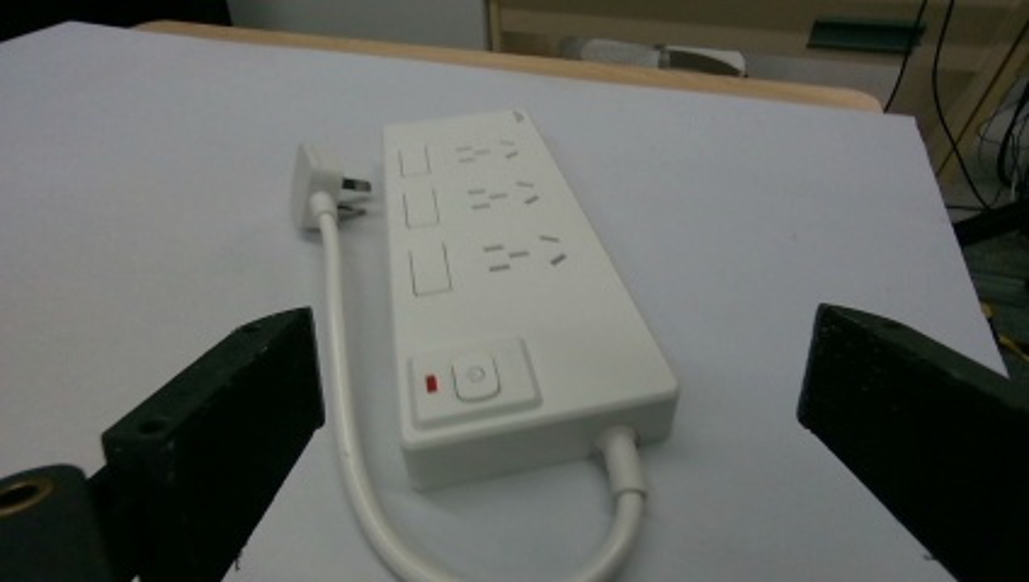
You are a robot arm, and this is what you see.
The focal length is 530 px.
Edge to edge, the power strip spans 83 mm.
The distance of the plug at (316, 185) from the power strip at (522, 292) is about 122 mm.
Of the power strip and the plug, the one sitting further away is the plug.
